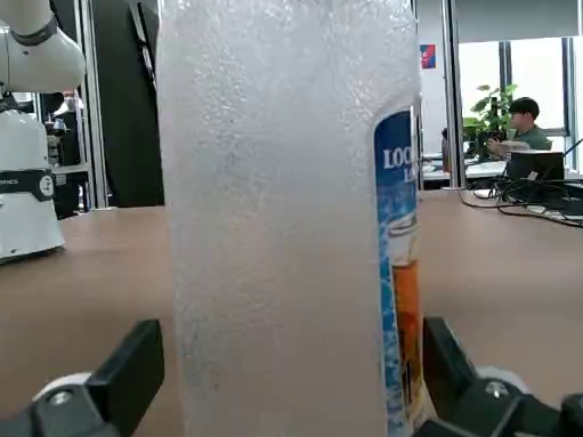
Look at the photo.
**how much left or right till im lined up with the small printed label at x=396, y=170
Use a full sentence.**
Centering the tool tip on the small printed label at x=396, y=170 calls for a sideways translation of 0.030 metres right.

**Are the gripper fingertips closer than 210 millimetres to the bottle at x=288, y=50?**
yep

